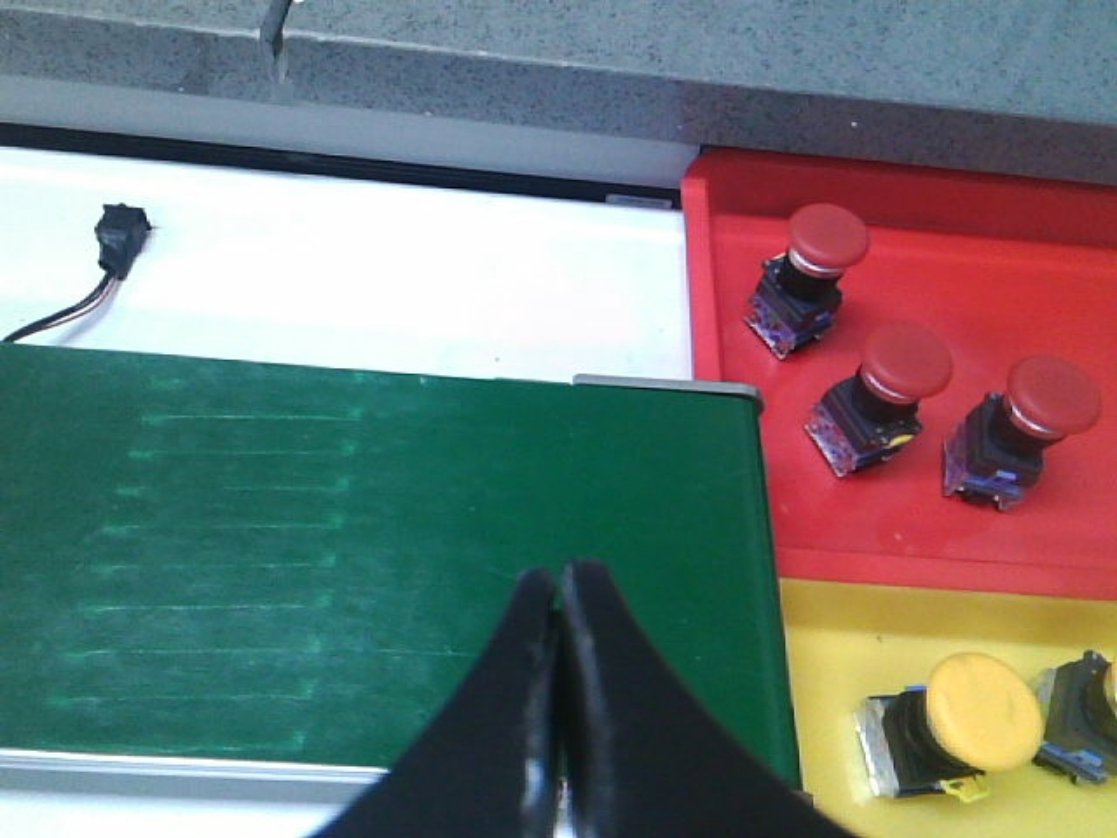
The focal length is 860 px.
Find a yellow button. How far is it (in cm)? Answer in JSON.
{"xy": [983, 711], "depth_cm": 28.3}
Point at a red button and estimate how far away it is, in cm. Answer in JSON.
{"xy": [904, 358], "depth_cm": 35.9}
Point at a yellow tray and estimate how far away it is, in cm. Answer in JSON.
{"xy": [863, 641], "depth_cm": 37.1}
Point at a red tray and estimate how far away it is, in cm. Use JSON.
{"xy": [1002, 262], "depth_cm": 50.1}
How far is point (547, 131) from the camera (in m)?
0.47
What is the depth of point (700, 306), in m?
0.43
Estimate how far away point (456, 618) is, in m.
0.29
